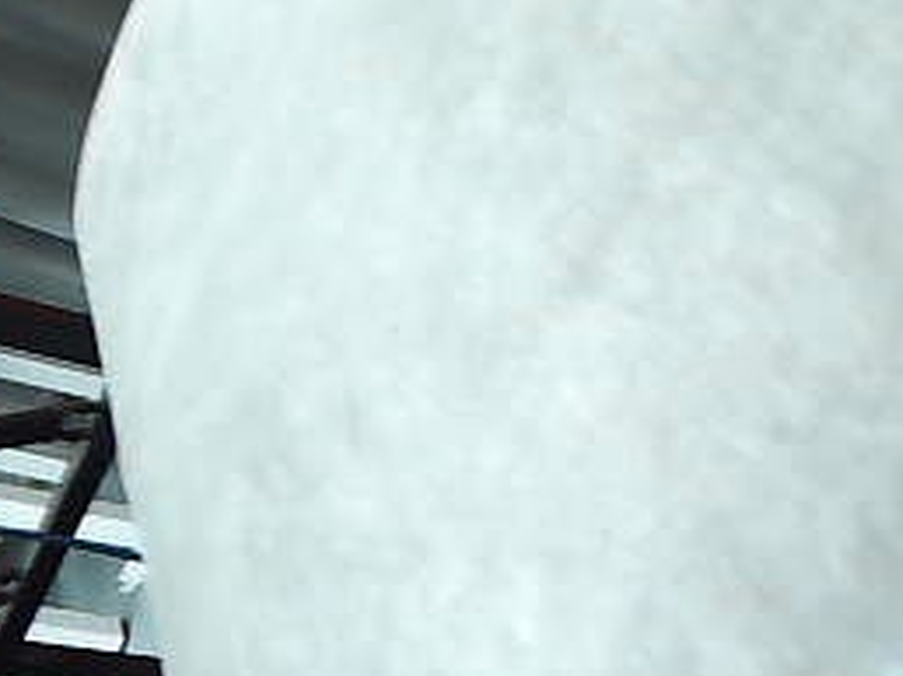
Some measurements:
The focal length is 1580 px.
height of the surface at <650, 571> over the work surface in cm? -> 0.0 cm.
